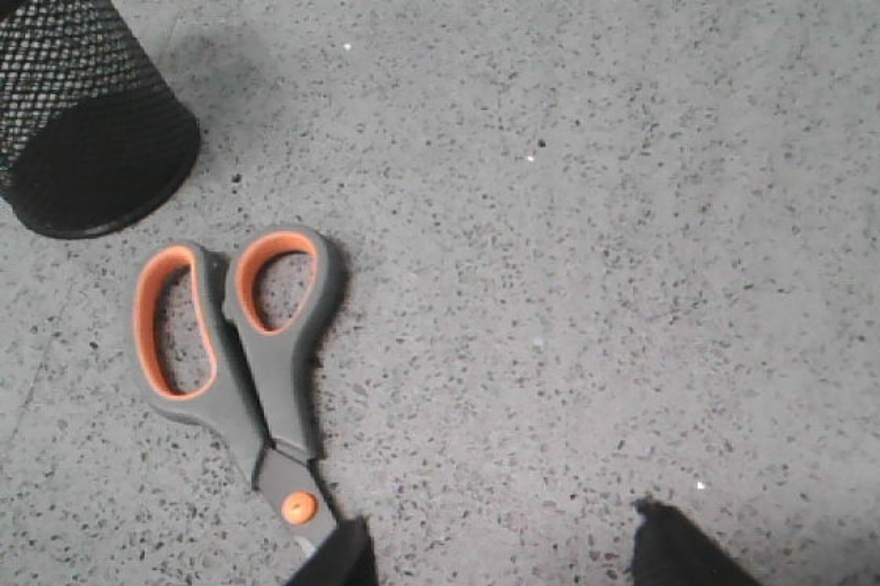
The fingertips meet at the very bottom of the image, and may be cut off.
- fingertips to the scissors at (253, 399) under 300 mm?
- Yes.
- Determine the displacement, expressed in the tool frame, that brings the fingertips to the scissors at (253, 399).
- 83 mm left, 30 mm down and 136 mm forward.
